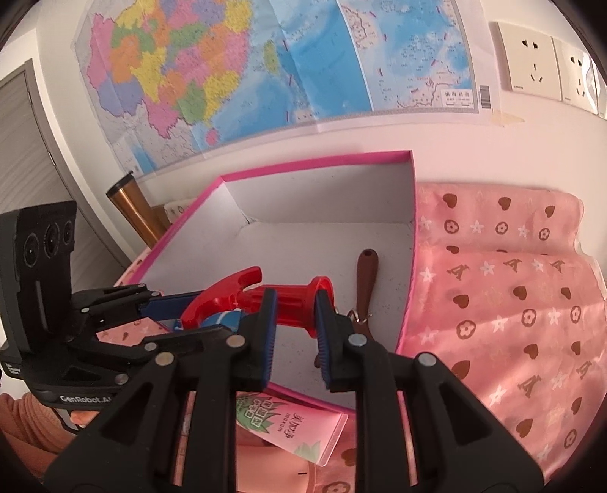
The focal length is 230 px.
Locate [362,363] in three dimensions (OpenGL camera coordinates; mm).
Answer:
(23, -42, -68)

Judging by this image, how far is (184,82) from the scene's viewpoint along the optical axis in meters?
0.304

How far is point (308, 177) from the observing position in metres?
0.296

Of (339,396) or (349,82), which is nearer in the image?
(339,396)

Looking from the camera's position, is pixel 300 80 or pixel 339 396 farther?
pixel 300 80

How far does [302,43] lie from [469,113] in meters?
0.211

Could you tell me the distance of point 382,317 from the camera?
20.9 centimetres

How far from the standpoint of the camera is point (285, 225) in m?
0.375

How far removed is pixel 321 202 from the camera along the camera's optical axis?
12.56 inches

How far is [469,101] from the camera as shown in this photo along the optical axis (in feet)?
0.557

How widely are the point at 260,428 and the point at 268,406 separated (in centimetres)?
2.3

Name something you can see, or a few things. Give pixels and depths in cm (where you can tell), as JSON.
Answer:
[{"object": "copper tumbler", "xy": [133, 205], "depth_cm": 44.7}, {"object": "box", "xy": [315, 163], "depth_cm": 27.6}, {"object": "ribbed red shaft", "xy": [292, 303], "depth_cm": 12.6}, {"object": "pink patterned cloth", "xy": [512, 303]}]

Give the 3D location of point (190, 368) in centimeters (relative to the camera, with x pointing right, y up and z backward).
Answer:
(-3.7, -4.6, -6.8)

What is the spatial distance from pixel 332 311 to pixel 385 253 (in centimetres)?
18.9

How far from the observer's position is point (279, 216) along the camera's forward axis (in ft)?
1.227

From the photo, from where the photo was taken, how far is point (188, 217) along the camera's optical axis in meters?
0.315

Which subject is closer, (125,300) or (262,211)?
(125,300)

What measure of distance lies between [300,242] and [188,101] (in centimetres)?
31.6
